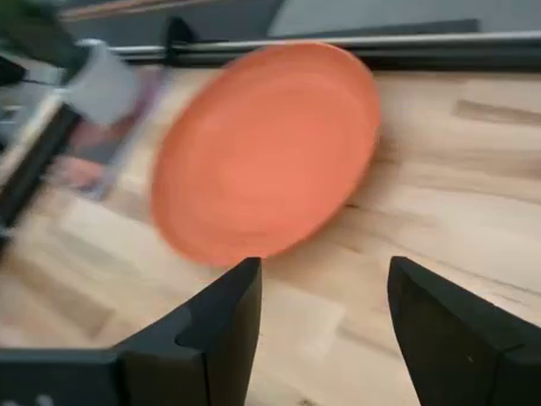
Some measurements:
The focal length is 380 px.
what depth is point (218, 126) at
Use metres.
0.451 metres
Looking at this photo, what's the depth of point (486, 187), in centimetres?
27.4 centimetres
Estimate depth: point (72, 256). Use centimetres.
47.9 centimetres
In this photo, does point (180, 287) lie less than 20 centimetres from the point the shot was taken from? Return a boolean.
False
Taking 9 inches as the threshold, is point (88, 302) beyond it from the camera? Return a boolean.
True
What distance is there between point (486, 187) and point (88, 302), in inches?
16.0 inches
